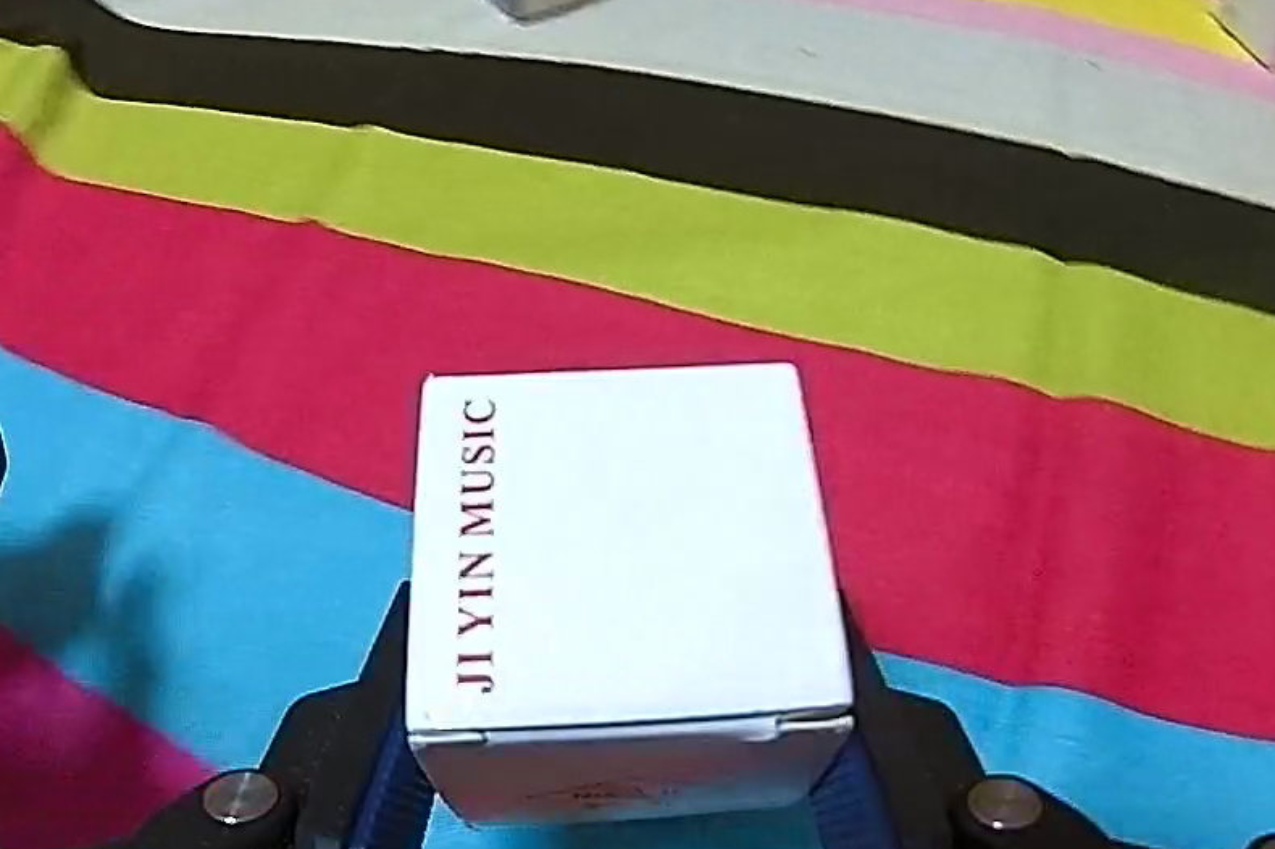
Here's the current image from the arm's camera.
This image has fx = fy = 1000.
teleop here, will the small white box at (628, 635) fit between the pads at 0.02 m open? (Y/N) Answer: N
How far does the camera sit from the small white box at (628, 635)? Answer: ~8.8 cm
